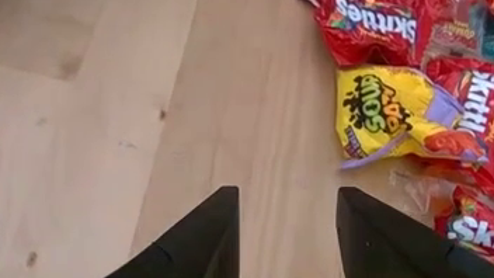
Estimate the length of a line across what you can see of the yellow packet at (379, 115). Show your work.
Actual span: about 6.3 cm
Opposite edges: (335, 118), (462, 112)
Span in pixels = sqrt((462 - 335)^2 + (118 - 112)^2) = 127 px
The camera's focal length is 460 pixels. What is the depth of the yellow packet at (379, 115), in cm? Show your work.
Depth = focal length * actual span / span in pixels = 460 * 6.3 / 127 = 22.8 cm
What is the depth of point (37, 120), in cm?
20.8
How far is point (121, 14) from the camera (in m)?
0.240
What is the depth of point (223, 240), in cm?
7.9
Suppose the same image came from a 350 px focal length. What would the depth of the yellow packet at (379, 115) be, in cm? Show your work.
Depth = focal length * actual span / span in pixels = 350 * 6.3 / 127 = 17.4 cm
